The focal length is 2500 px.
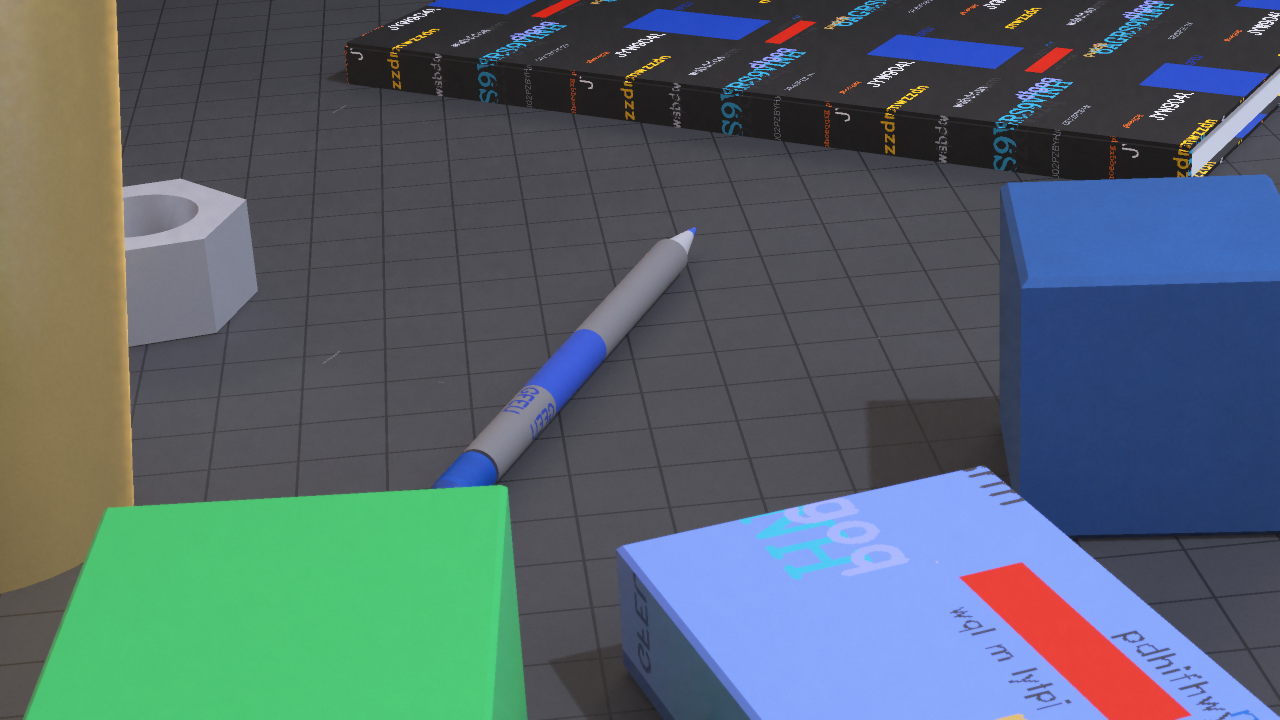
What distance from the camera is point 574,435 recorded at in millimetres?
448

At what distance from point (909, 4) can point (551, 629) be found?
12.16 inches

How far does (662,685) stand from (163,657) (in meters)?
0.084

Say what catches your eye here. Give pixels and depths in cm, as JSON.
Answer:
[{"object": "pen", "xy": [568, 368], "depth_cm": 45.8}]

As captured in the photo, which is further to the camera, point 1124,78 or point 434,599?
point 1124,78

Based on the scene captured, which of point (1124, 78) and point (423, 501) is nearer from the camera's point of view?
point (423, 501)

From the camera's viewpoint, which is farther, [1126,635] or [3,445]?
[3,445]

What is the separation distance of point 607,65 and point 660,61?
0.043 feet

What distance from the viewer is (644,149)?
590mm

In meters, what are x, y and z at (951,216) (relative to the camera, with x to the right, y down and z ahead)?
(0.067, -0.031, 0.538)

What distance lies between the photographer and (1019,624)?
1.105 feet

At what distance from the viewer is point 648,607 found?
13.95 inches

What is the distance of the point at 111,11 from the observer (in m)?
0.392

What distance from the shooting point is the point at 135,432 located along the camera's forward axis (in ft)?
1.508

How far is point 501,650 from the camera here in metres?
0.304

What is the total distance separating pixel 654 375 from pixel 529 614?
91 millimetres

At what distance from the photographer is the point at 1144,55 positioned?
0.599 m

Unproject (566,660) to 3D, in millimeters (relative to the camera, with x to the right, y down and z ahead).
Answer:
(-11, 45, 376)
